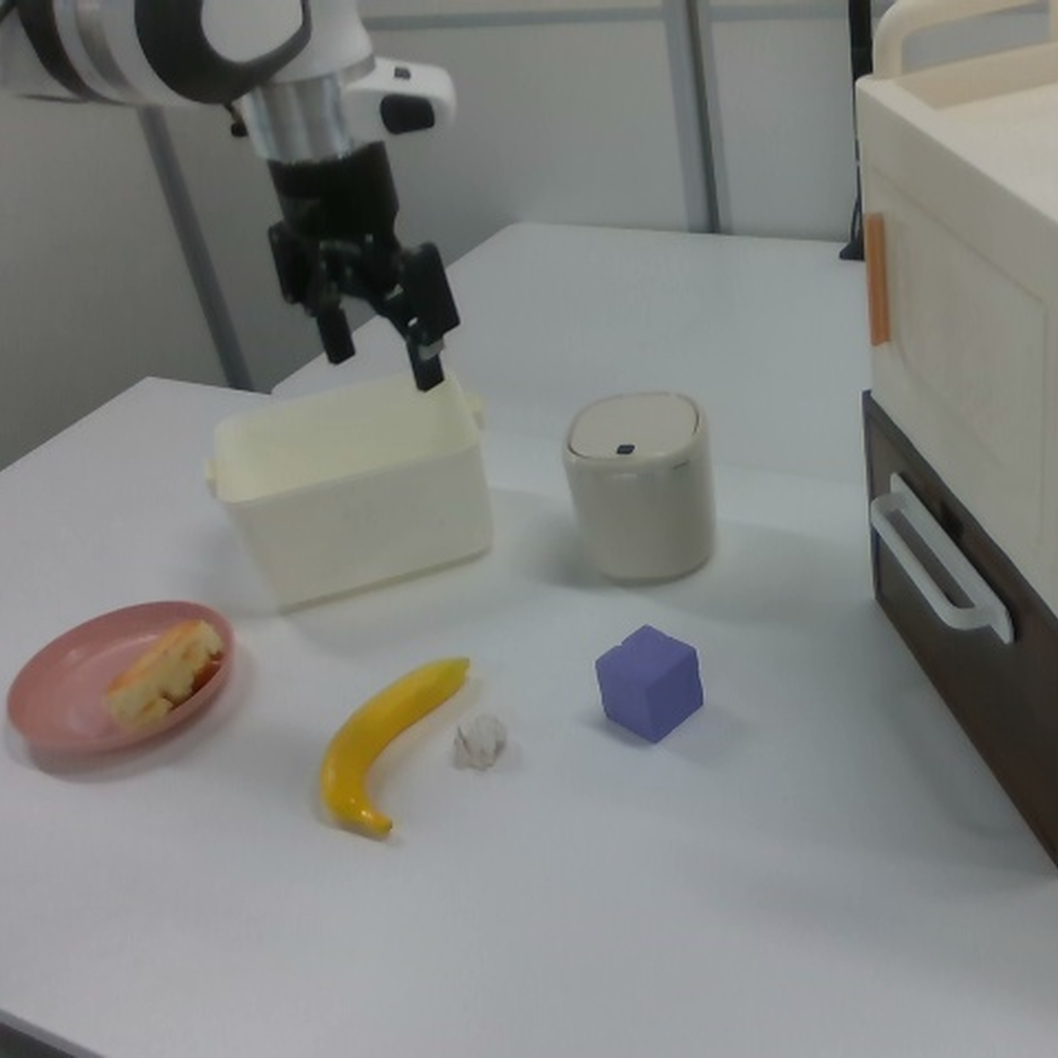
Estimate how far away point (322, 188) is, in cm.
83.9
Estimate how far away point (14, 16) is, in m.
0.730
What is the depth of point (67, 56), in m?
0.727
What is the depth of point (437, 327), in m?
0.882
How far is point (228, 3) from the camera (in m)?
0.708
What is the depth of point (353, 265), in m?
0.883
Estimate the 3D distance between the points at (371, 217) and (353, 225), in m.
0.013
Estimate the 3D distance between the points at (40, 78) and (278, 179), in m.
0.146
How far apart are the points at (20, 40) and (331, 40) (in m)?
0.168
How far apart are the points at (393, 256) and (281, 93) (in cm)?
12.2
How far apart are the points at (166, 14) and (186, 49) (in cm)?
1.9
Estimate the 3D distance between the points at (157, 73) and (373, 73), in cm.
15.2
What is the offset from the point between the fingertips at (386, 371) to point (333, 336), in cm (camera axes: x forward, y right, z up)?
0.9, -4.0, 2.6
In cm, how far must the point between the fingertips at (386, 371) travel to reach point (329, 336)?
5.0
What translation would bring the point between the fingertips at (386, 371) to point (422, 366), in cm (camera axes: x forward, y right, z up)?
-4.1, 3.3, -0.2
